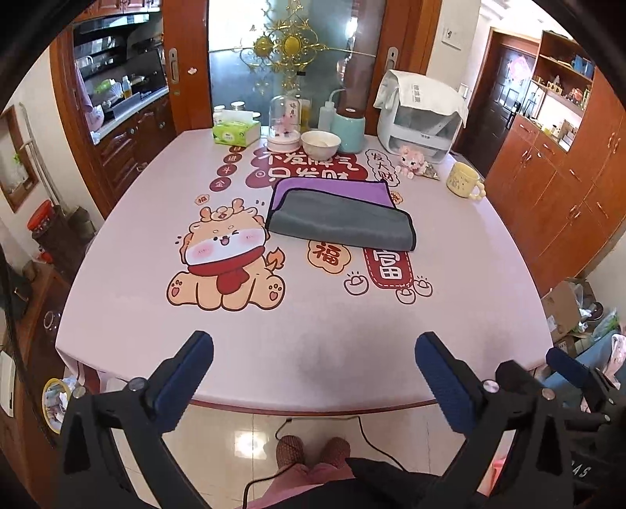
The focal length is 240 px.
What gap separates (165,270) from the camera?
394 mm

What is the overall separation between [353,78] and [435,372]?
36.91 inches

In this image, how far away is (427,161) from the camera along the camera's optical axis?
2.454ft

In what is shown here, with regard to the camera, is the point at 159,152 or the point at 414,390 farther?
the point at 159,152

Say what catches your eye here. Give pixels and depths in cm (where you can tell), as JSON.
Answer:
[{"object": "yellow mug", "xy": [464, 181], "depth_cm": 58.8}, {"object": "teal canister", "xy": [348, 131], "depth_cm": 63.3}, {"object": "tissue box", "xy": [236, 131], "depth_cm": 63.8}, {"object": "pink plush toy", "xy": [411, 159], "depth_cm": 61.5}, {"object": "glass dome", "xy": [285, 123]}, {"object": "white appliance", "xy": [425, 118], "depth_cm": 61.5}]

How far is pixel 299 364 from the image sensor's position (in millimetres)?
325

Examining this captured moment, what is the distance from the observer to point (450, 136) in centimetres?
65.0

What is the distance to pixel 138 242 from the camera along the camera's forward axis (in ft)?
1.398

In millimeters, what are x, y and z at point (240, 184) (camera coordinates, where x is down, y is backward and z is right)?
(-203, -560, -178)

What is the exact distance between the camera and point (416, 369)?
1.077 feet

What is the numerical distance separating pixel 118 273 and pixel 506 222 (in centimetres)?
261.1

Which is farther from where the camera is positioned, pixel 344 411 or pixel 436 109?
pixel 436 109

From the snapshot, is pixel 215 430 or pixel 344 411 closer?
pixel 344 411

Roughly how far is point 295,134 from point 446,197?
0.496 metres

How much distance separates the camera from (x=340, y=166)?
2.116ft

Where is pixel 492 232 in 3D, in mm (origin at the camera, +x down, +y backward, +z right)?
(-96, -554, 529)

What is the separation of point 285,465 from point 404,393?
73.5 centimetres

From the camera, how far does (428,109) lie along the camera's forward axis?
556 millimetres
